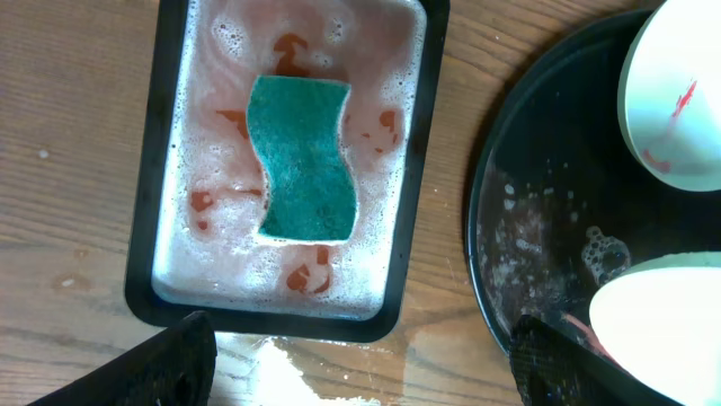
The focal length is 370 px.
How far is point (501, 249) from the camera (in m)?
0.309
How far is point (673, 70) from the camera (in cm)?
31.2
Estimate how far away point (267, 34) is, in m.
0.264
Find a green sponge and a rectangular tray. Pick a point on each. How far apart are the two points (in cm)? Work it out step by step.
Green sponge: at (296, 106), depth ≈ 26.6 cm
Rectangular tray: at (161, 314), depth ≈ 25.1 cm
Difference across the image ≈ 17.2 cm
Depth difference = 26.6 − 25.1 = 1.5 cm
Distance = √(difference across the image² + depth difference²) = √(17.2² + 1.5²) = 17.3 cm
